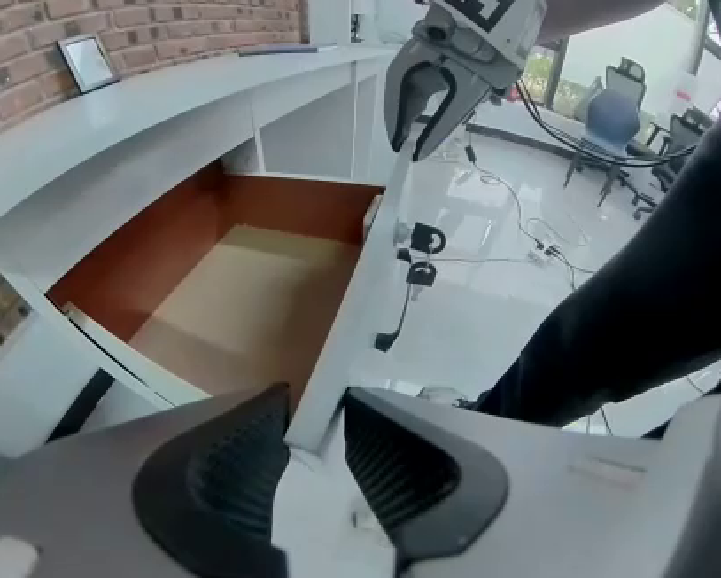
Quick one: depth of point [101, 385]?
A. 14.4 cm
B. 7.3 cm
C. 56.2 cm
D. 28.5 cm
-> C. 56.2 cm
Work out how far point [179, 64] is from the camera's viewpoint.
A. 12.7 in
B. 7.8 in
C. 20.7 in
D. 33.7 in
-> C. 20.7 in
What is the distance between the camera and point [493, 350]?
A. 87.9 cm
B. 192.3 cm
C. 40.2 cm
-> A. 87.9 cm
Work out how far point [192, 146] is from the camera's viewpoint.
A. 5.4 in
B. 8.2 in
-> B. 8.2 in
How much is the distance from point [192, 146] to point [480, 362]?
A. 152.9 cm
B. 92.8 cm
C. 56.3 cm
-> B. 92.8 cm
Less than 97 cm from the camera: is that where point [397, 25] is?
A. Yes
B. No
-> B. No
